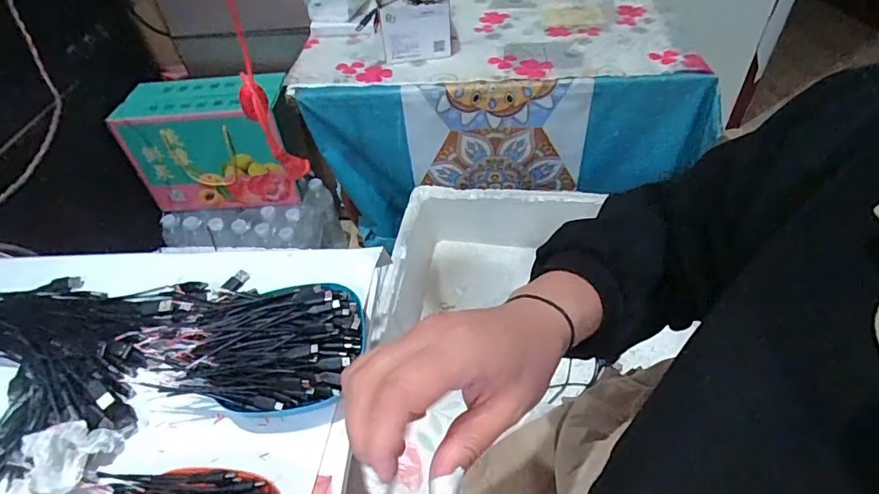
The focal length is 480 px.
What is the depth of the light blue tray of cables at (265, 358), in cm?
44.7
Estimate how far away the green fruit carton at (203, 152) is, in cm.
105.4
